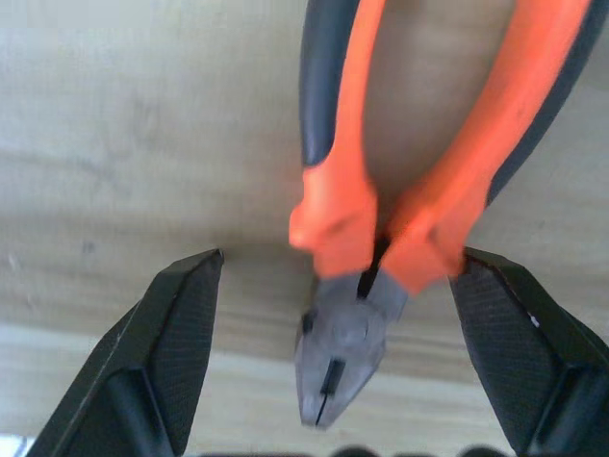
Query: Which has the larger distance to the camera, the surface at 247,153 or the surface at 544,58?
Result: the surface at 247,153
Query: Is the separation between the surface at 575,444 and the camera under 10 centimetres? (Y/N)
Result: Y
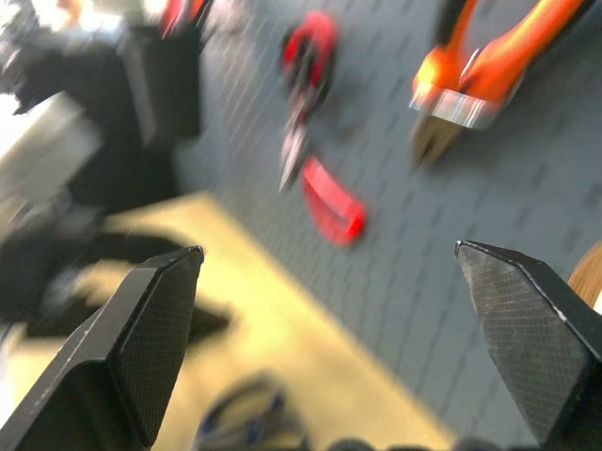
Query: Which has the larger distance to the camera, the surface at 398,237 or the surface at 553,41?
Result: the surface at 398,237
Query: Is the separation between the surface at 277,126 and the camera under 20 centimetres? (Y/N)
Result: N
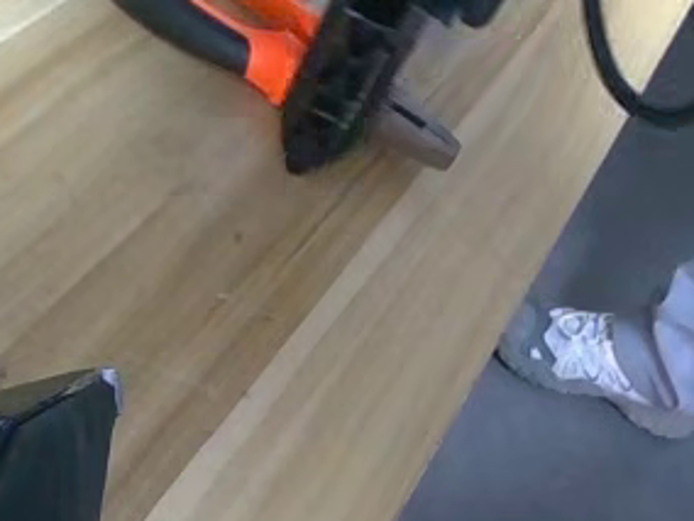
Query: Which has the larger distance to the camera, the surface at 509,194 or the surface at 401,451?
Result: the surface at 509,194
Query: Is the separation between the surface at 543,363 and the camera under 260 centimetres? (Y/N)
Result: Y
